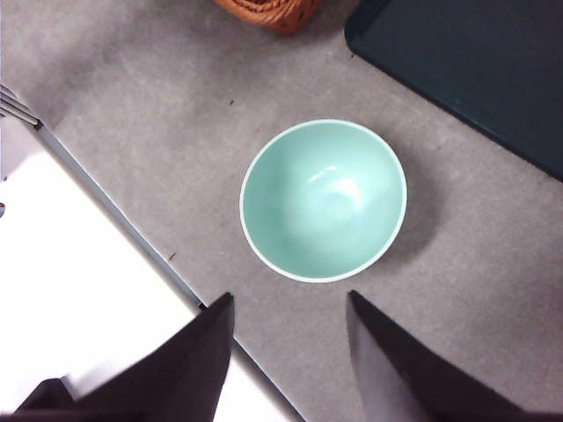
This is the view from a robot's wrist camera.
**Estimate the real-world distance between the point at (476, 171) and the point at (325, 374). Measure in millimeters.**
roughly 194 millimeters

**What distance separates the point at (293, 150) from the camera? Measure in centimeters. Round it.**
roughly 31 centimeters

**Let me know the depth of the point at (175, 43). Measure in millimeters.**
roughly 431 millimeters

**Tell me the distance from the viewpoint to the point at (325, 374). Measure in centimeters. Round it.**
roughly 30 centimeters

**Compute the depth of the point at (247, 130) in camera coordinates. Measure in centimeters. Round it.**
roughly 38 centimeters

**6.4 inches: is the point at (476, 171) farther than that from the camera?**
yes

